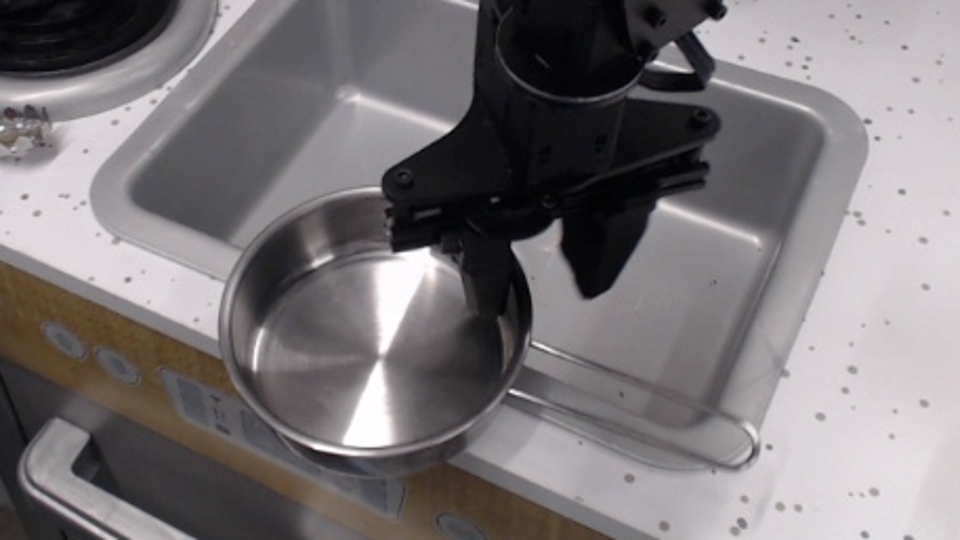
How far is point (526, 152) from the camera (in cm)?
35.4
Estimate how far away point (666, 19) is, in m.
0.318
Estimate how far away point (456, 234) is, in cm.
38.3
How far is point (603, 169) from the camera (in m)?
0.368
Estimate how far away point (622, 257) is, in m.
0.401
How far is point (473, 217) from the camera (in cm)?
37.4
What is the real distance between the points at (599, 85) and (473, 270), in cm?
8.1
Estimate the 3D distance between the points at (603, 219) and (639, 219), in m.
0.011
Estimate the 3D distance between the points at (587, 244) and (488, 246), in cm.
4.8
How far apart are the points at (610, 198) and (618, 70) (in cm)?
6.4
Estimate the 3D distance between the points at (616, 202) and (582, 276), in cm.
4.4
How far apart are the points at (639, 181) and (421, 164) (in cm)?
6.8
